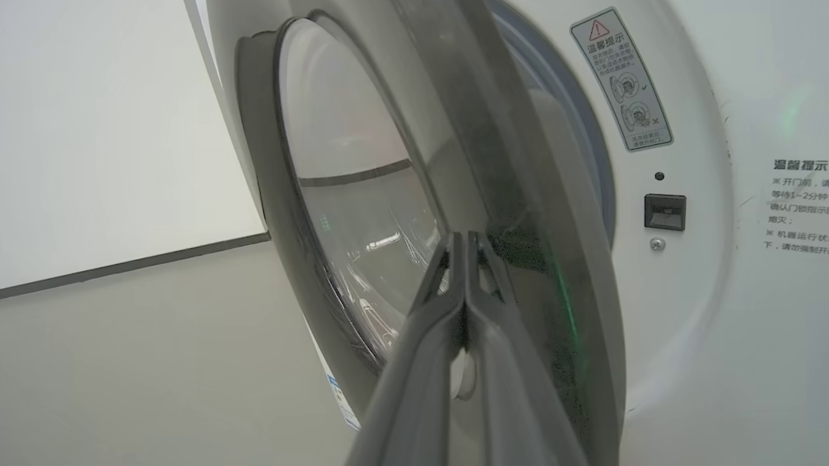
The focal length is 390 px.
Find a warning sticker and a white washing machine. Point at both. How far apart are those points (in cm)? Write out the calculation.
Warning sticker: at (601, 35), depth ≈ 24.8 cm
White washing machine: at (597, 78), depth ≈ 26.1 cm
Offset in the image plane ≈ 2.4 cm
Depth offset = 26.1 - 24.8 = 1.3 cm
Distance = √(offset in the image plane² + depth offset²) = √(2.4² + 1.3²) = 2.7 cm
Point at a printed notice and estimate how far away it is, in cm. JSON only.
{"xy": [805, 195], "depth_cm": 19.6}
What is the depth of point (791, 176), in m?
0.198
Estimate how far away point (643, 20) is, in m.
0.229
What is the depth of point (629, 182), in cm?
27.4
